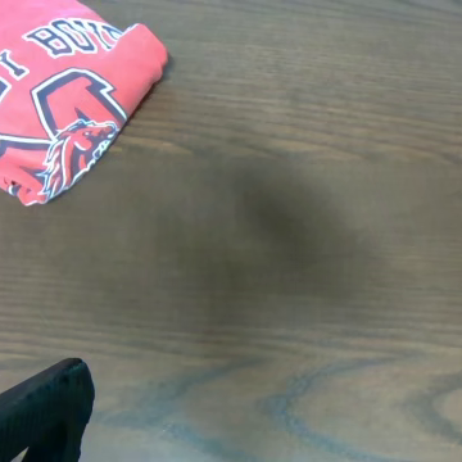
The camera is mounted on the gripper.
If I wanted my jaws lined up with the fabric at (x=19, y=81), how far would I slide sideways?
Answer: 218 mm left
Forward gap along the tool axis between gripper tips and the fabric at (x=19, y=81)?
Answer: 282 mm
